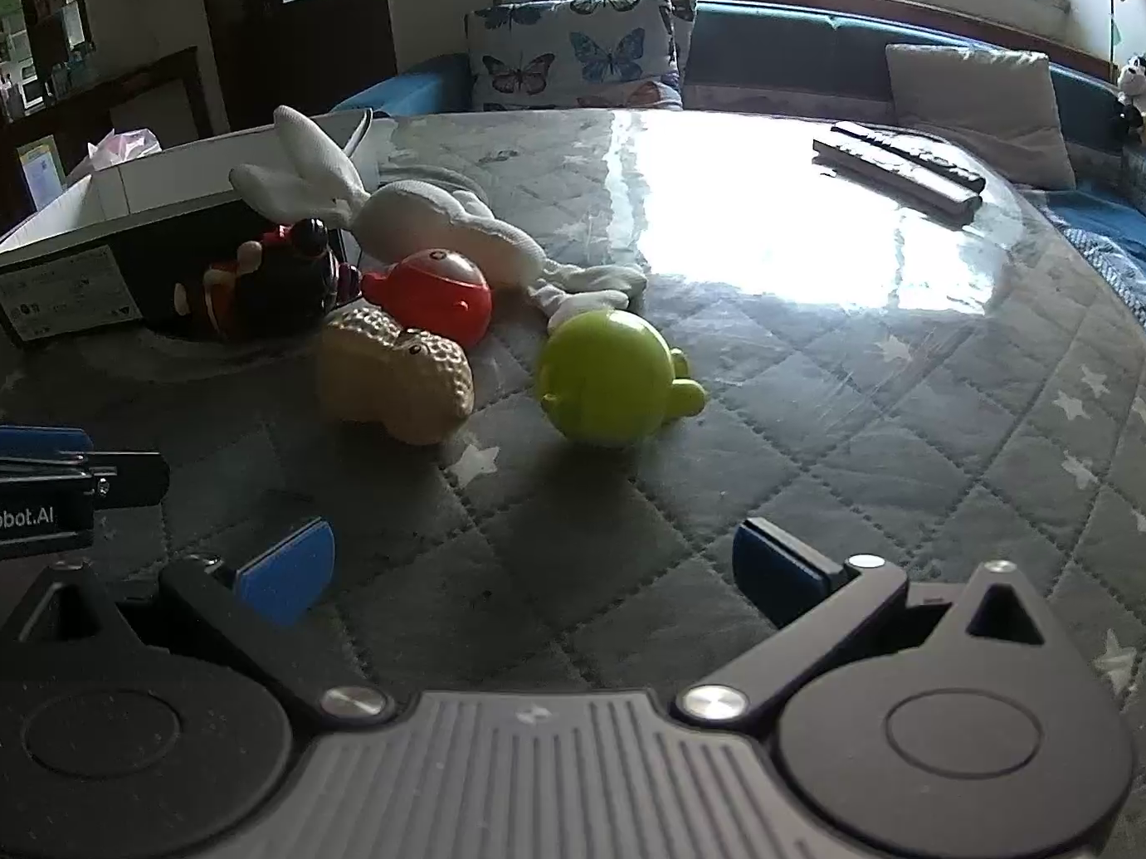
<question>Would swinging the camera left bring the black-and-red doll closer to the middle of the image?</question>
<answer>yes</answer>
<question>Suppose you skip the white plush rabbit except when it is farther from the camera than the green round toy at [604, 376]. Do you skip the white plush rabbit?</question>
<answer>no</answer>
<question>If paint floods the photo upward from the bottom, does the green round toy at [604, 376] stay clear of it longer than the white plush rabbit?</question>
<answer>no</answer>
